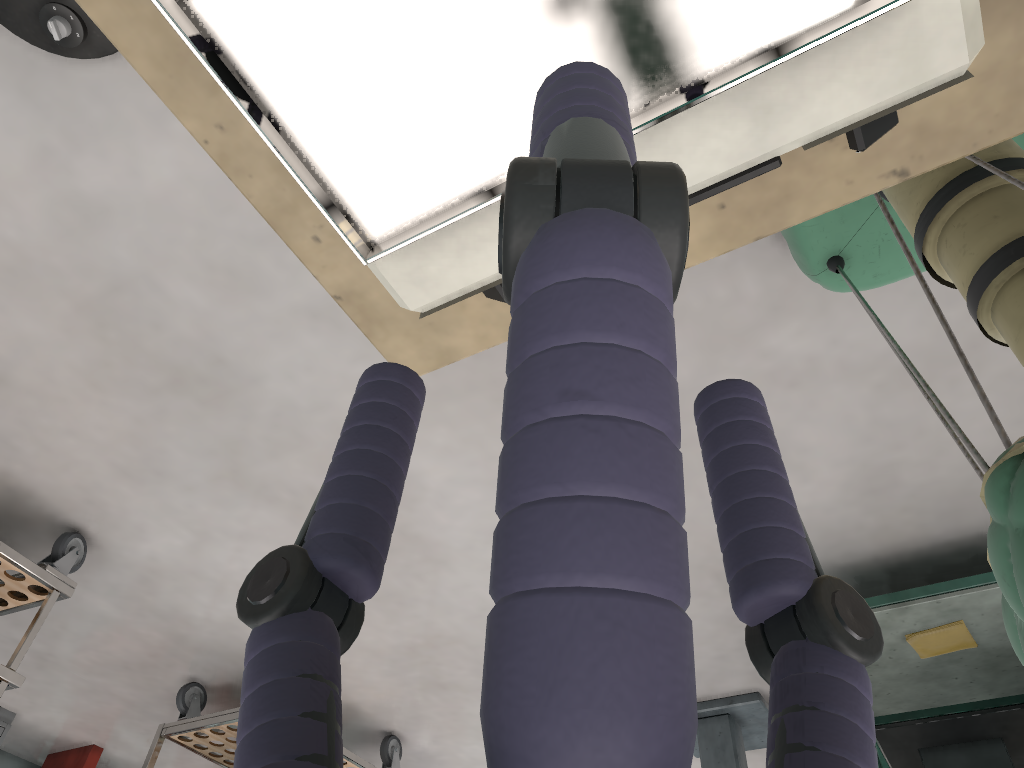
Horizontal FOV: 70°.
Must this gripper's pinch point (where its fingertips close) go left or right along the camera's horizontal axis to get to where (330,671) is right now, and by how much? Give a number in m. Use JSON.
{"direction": "left", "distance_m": 0.035}

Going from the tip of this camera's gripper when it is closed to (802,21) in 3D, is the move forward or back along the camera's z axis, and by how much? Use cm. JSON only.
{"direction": "forward", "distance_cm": 17.1}

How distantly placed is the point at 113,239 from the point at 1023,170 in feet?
5.20

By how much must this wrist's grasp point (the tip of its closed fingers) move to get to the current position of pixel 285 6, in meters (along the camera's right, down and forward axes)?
(-0.104, -0.152, 0.178)

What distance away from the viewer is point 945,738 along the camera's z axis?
2.44m

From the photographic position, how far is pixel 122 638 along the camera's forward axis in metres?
2.73

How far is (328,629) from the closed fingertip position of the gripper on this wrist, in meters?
0.06

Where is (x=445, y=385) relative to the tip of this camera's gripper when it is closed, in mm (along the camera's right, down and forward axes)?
(-169, 10, 1634)

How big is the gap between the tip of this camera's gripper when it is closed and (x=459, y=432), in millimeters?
1753

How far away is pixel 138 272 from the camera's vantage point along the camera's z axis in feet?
5.21

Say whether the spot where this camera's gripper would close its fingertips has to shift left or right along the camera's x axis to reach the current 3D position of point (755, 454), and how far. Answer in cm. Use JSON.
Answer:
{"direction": "right", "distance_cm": 3.4}

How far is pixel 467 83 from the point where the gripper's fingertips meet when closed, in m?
0.23

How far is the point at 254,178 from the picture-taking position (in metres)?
0.48

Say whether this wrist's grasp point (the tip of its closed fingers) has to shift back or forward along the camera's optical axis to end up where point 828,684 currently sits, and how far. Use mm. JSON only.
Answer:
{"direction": "back", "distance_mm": 29}

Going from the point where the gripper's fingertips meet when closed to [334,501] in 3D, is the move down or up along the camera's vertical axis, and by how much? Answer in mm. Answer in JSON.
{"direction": "down", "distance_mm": 26}

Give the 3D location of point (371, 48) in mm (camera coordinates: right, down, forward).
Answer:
(-61, -145, 318)

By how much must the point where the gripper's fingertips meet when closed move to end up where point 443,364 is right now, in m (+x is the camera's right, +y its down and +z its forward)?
(-0.064, -0.009, 0.451)

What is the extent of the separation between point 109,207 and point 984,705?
2811 millimetres

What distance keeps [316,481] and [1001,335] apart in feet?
5.45

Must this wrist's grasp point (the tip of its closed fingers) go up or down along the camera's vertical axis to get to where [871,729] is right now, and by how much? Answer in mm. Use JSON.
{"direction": "down", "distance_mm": 53}
